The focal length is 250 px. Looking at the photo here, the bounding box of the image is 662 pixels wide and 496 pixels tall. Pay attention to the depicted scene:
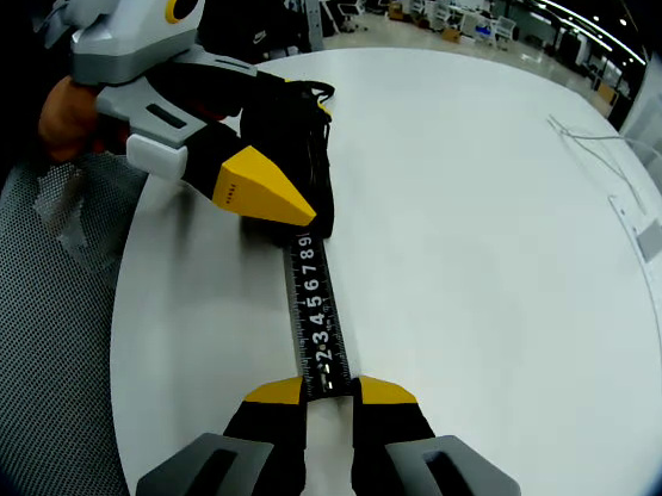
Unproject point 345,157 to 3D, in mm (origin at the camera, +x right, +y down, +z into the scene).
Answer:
(12, -76, 205)

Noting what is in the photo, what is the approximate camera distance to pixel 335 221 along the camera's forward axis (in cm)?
17.4

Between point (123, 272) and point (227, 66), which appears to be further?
point (123, 272)

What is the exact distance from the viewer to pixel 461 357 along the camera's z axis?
0.400 ft

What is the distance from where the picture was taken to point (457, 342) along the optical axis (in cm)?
12.6

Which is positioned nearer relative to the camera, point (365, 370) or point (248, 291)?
point (365, 370)

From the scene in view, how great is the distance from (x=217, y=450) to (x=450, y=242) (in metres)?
0.167

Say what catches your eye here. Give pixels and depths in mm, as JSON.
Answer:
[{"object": "numbered blade", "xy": [315, 308], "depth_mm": 127}]

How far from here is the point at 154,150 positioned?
8.4cm

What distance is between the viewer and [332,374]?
0.343ft

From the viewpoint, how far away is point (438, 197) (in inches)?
6.87

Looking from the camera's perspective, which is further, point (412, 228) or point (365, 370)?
point (412, 228)

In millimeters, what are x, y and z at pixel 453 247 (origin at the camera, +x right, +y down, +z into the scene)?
(82, -1, 155)

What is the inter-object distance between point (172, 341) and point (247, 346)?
0.058m

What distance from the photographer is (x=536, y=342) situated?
11.7 cm

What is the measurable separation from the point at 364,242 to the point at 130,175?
29.0 cm

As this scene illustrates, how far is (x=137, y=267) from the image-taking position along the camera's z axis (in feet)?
0.554

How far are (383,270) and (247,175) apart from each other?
0.317ft
